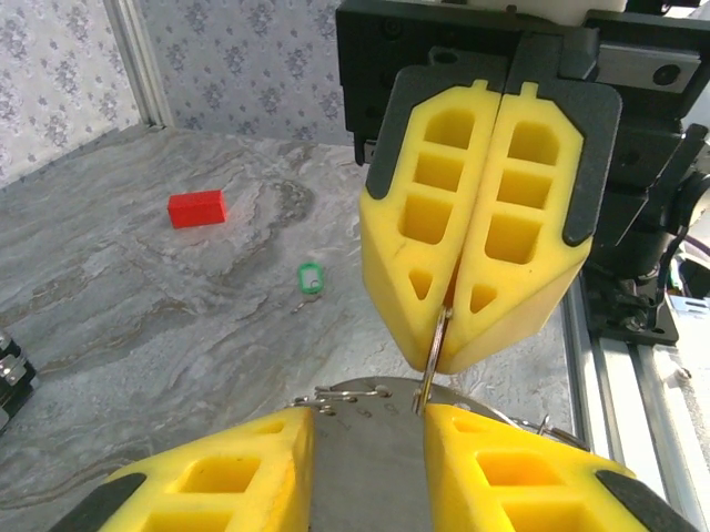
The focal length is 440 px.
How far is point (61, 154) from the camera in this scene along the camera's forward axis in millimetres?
679

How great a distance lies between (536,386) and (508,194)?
0.278m

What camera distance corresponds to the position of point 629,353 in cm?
36.0

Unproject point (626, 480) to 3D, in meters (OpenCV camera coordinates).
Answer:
(0.037, 0.030, 0.061)

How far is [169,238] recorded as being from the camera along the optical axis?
1.620ft

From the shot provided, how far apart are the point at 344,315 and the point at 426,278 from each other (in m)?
0.307

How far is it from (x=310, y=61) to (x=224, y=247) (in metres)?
0.400

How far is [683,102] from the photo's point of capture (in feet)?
0.390

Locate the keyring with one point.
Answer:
(435, 354)

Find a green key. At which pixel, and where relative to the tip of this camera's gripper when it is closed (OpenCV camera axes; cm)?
[308, 277], offset (-5.3, -2.4, 34.2)

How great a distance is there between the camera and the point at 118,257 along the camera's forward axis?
18.35 inches

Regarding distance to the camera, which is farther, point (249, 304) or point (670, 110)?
point (249, 304)

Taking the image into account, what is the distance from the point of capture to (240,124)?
0.823m

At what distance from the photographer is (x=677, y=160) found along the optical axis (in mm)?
323

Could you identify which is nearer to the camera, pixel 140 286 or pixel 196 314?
pixel 196 314

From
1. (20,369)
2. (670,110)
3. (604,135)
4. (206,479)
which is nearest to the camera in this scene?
(206,479)

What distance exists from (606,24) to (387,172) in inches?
2.87

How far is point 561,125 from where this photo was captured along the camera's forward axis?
0.318 feet

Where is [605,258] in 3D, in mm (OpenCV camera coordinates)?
(232, -8, 410)
